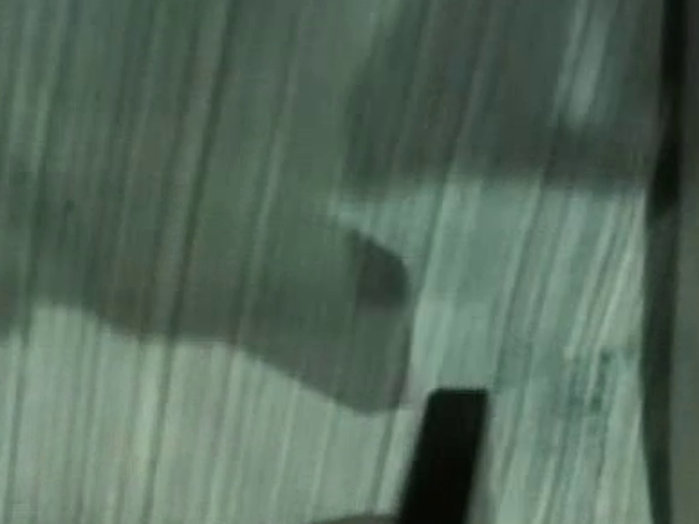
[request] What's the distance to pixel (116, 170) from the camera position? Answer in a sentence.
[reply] The distance between the lens and pixel (116, 170) is 165 millimetres.
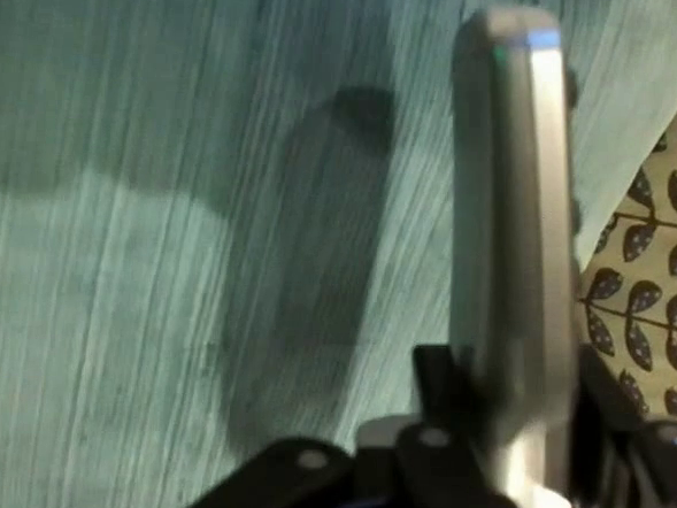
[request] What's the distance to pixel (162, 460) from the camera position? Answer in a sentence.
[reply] The distance between the lens and pixel (162, 460) is 219 millimetres.
